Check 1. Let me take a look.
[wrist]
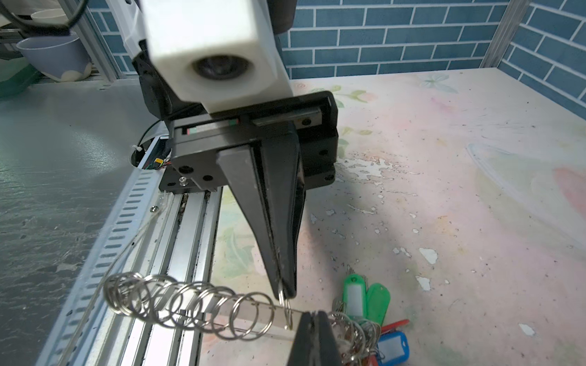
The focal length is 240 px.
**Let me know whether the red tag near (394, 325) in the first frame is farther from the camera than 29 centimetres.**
no

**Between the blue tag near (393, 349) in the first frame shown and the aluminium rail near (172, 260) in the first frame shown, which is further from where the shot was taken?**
the aluminium rail

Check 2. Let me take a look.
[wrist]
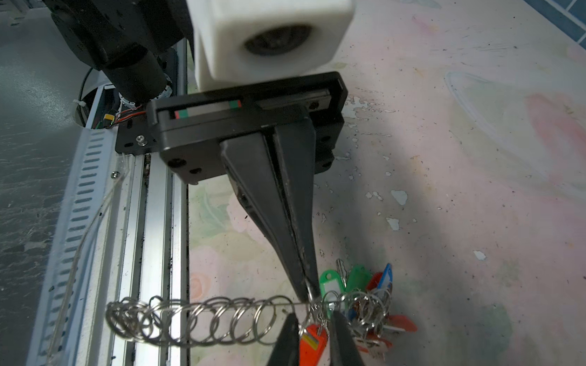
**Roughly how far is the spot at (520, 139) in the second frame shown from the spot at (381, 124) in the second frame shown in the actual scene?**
19.5 centimetres

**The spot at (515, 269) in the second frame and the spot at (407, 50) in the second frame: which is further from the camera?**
the spot at (407, 50) in the second frame

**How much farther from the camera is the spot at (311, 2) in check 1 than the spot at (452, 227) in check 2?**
30.0 centimetres

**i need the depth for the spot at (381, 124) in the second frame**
33.3 centimetres

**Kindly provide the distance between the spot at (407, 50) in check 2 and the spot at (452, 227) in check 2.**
31.0 centimetres

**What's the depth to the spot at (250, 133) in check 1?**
13.0 centimetres

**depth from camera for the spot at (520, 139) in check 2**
31.1 centimetres

